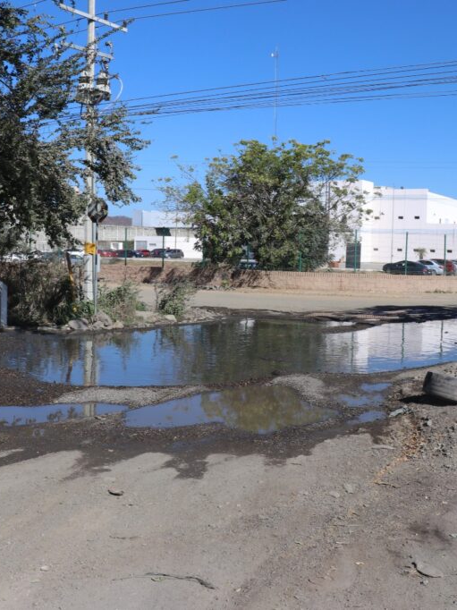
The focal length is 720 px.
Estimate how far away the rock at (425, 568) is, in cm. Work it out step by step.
Endpoints: (412, 562), (442, 576)
Physical size ~ 21.9 cm
Size in the image = sqrt((442 - 412)**2 + (576 - 562)**2) = 33 px
Distance = focal length * physical size / size in the image = 720 * 21.9 / 33 = 477.8 cm
